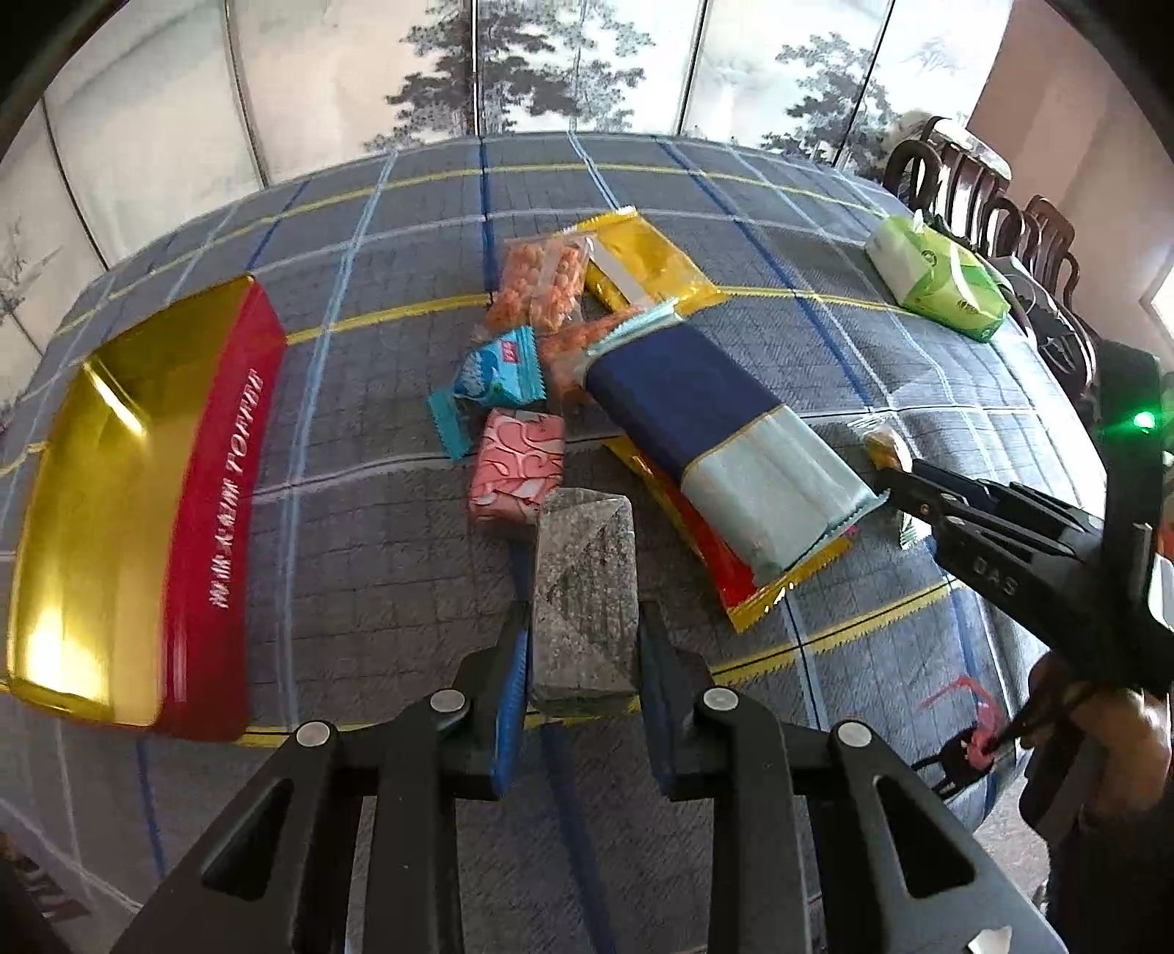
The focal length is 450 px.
Relative to the grey speckled snack packet @ (x=582, y=587), does the blue packet @ (x=491, y=378) belong to the background or the foreground of the shot?
the background

If a grayscale depth render shows close things white and distant things black, which would be whiter, the grey speckled snack packet @ (x=582, y=587) or the blue packet @ (x=491, y=378)?
the grey speckled snack packet

